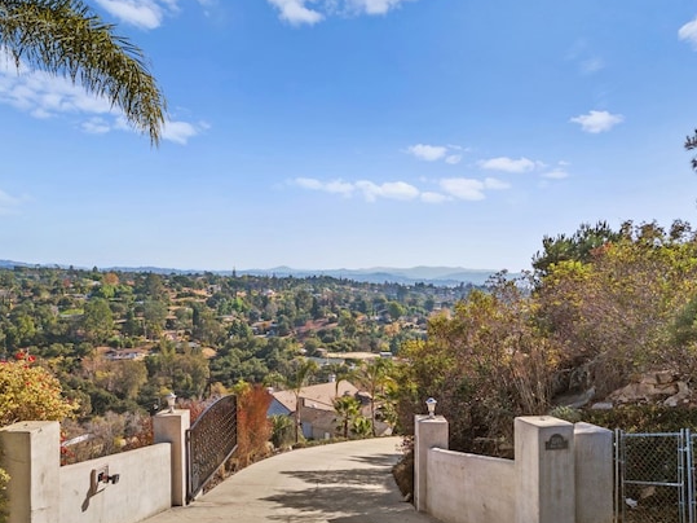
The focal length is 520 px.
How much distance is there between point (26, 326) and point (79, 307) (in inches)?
865

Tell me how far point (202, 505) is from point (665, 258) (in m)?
10.3

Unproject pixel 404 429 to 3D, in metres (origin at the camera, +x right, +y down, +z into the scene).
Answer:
(1.22, 3.71, 11.66)

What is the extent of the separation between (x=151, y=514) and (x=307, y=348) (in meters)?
73.0

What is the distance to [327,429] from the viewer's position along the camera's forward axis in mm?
39438

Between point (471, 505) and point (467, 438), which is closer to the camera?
point (471, 505)

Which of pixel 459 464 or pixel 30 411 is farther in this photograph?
pixel 459 464

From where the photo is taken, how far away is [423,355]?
41.2 ft

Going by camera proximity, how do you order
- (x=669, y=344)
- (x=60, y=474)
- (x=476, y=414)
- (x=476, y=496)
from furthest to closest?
(x=476, y=414), (x=669, y=344), (x=476, y=496), (x=60, y=474)

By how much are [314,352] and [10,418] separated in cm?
7417

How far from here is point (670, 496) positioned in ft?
19.9

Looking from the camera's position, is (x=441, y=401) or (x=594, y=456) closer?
(x=594, y=456)

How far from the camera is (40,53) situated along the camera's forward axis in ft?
18.0

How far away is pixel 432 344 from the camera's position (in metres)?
12.6

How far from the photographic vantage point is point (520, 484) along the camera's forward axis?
17.6ft

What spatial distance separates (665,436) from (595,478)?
1413mm

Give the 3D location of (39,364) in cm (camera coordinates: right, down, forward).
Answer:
(-377, 125, 621)

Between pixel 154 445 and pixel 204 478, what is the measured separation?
1.81 meters

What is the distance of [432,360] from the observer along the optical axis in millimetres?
11893

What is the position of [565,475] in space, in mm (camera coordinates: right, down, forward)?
(2139, 2113, 5268)

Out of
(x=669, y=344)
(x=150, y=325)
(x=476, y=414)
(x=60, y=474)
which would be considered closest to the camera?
(x=60, y=474)

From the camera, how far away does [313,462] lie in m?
13.6

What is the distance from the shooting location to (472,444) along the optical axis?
376 inches
